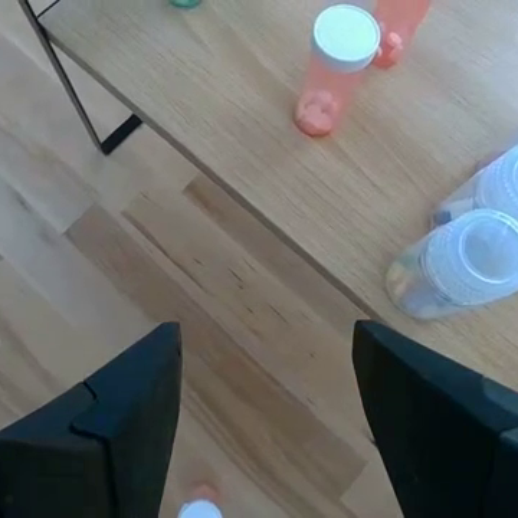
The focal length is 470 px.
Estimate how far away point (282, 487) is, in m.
0.331
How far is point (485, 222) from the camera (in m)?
0.160
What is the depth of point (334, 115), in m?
0.225
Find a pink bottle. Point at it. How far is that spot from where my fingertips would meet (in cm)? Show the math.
Where the fingertips would meet: at (275, 339), depth ≈ 10.9 cm
Pink bottle: at (347, 35), depth ≈ 17.7 cm
Forward = object depth - fingertip depth = 17.7 - 10.9 = 6.8 cm
Right of the fingertips ≈ 3.4 cm
Down from the fingertips ≈ -10.4 cm
Straight-line distance = √(forward² + right² + down²) = √(6.8² + 3.4² + (-10.4)²) = 12.9 cm
